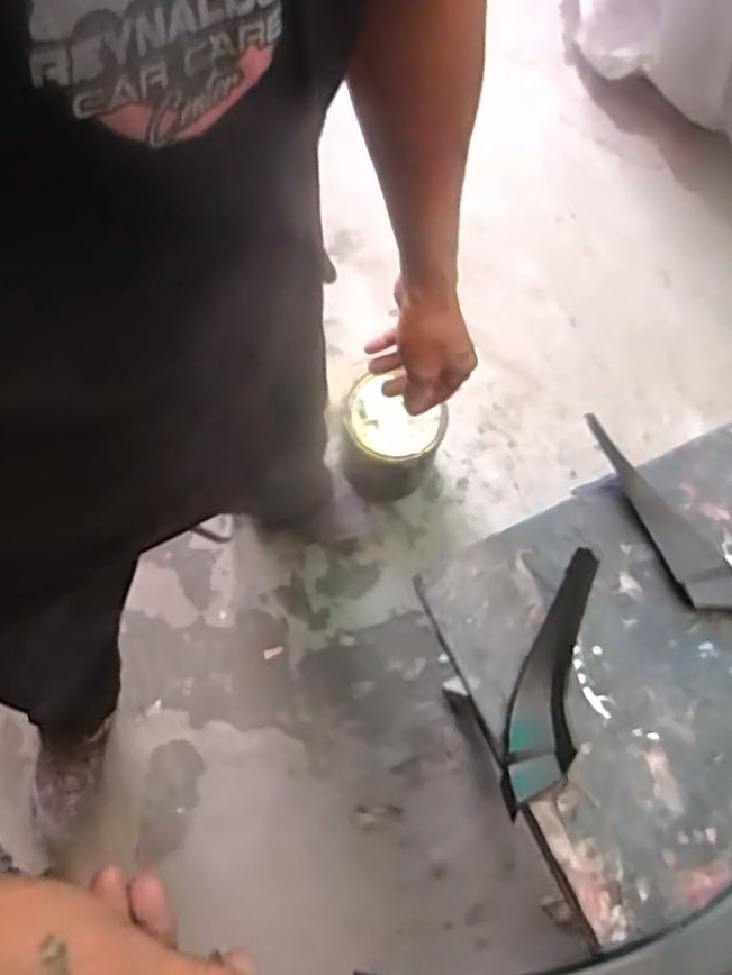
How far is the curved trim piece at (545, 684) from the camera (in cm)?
67.9
